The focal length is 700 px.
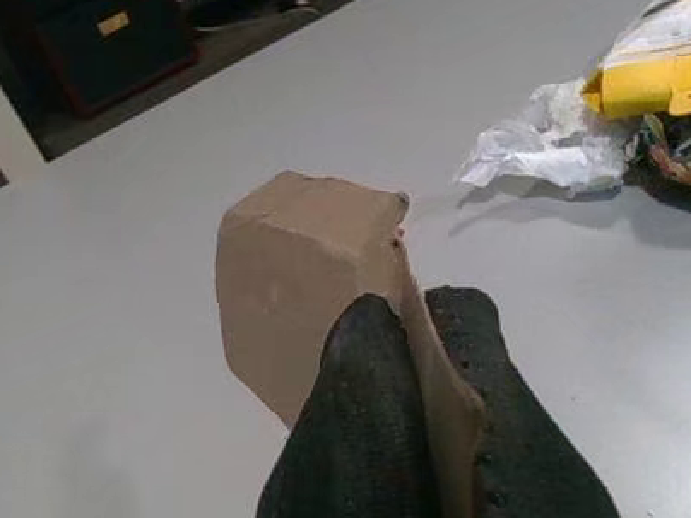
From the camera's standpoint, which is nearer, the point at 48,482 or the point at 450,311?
the point at 450,311

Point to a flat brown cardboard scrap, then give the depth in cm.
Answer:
(305, 267), 12.6 cm

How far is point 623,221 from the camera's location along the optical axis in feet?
0.956

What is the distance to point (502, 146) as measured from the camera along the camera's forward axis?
32.4cm

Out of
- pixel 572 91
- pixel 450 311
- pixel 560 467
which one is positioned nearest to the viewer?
pixel 560 467

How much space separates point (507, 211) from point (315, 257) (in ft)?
0.715

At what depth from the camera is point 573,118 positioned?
32.9 centimetres

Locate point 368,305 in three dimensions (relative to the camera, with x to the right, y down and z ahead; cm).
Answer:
(0.3, 0.7, 9.7)

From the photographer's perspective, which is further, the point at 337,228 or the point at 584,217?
the point at 584,217

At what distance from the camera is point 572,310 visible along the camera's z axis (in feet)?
0.840

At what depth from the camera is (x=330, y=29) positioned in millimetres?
674

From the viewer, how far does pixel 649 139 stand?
0.284 metres

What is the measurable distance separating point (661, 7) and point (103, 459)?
1.091 feet

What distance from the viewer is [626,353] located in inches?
9.10

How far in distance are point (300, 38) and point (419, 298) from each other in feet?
2.096

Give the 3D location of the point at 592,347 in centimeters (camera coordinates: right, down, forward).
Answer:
(8.4, 3.1, 23.7)

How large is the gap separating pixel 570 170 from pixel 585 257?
0.047 metres

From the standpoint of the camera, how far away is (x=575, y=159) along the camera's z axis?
1.006ft
